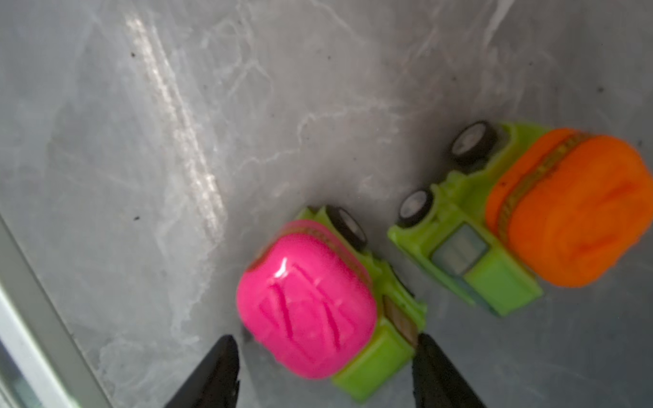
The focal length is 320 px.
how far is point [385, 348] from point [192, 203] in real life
A straight line from point [192, 203] to point [385, 348] would be 6.4 centimetres long.
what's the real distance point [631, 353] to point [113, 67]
From point [631, 353] to point [113, 67] it is 18.8 centimetres.
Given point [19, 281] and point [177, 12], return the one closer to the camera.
For point [19, 281] versus point [177, 12], closer to the camera is point [177, 12].
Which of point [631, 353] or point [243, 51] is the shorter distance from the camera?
Comparing point [631, 353] with point [243, 51], the nearer to the camera is point [243, 51].
